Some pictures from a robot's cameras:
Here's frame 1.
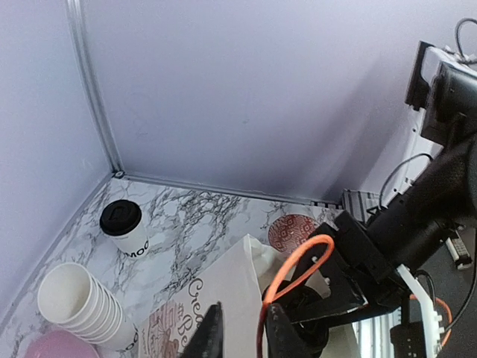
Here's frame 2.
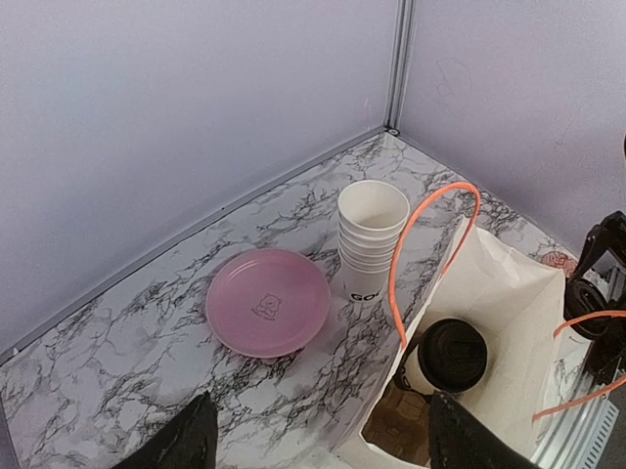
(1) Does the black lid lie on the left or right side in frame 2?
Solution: right
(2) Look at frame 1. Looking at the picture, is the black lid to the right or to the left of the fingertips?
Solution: left
